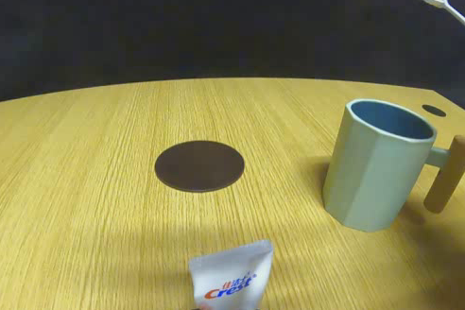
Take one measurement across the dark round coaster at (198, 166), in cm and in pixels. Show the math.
True size ≈ 9.3 cm
Edge pixels: (154, 166), (244, 166)
Apparent size = 244 - 154 = 90 px
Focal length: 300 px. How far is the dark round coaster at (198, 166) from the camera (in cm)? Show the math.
Depth = focal length × true size / apparent size = 300 × 9.3 / 90 = 31.0 cm
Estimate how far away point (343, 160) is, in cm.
23.3
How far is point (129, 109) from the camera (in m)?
0.403
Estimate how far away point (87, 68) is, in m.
0.391
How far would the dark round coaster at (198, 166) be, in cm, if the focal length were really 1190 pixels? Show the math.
Depth = focal length × true size / apparent size = 1190 × 9.3 / 90 = 123.0 cm
